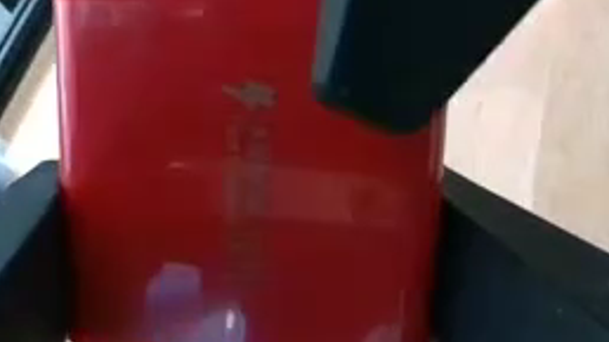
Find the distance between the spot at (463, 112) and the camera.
approximately 314 mm
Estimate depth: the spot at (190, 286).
approximately 94 mm
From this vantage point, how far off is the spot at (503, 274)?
approximately 84 mm
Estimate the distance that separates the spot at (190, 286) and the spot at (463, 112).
approximately 235 mm
